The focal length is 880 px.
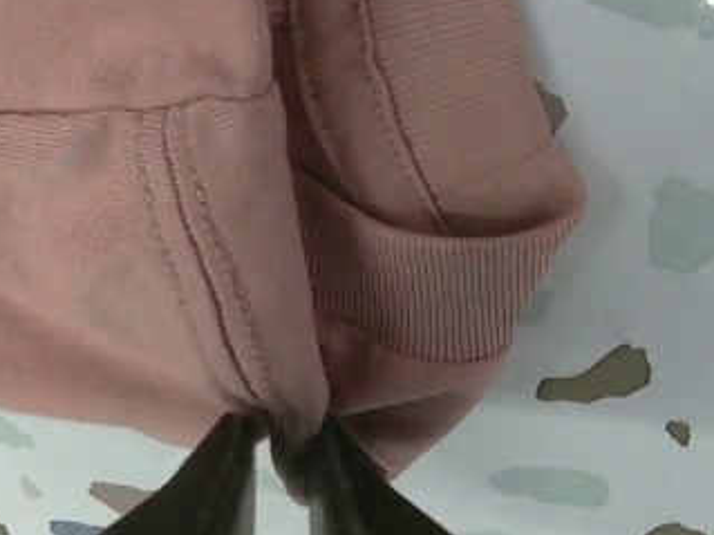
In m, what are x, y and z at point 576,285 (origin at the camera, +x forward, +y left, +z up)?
(0.134, -0.032, -0.003)

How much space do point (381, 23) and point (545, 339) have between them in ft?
0.191

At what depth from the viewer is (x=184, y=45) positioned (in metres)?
0.111

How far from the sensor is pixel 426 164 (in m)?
0.120

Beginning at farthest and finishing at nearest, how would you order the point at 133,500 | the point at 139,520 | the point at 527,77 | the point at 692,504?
1. the point at 133,500
2. the point at 692,504
3. the point at 527,77
4. the point at 139,520

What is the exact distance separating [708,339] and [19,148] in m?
0.105

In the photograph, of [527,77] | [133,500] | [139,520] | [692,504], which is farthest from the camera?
[133,500]

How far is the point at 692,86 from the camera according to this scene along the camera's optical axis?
112 mm

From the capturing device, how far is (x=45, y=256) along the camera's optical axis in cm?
13.3

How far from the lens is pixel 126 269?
0.128m

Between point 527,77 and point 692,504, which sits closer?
point 527,77

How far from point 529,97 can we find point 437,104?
1.1 cm

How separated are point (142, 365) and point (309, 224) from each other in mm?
41

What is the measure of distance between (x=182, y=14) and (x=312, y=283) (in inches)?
1.71

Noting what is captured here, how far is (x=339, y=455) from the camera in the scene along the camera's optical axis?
119 mm

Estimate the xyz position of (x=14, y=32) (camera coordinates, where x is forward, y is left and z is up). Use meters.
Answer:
(0.116, 0.046, 0.031)

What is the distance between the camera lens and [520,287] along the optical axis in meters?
0.129

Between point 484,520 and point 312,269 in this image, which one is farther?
point 484,520

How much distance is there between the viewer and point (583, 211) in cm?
12.3

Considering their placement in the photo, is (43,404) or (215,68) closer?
(215,68)

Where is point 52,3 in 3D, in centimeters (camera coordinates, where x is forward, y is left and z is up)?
(11.3, 3.9, 3.4)

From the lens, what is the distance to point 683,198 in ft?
0.399

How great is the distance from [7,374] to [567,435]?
10.2 centimetres
